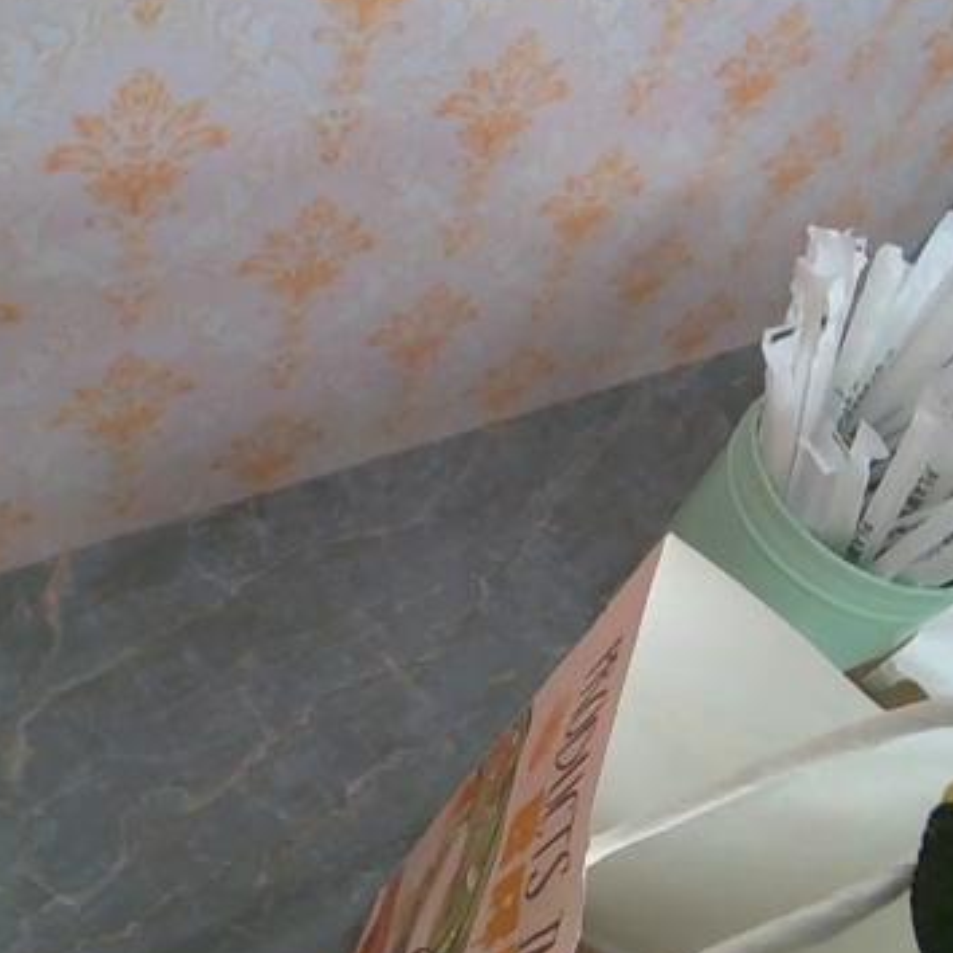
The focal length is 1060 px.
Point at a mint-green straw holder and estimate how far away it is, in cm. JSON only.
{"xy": [852, 613], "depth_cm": 39.7}
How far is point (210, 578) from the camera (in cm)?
49.7
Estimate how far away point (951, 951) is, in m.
0.09
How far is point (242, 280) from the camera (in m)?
0.41
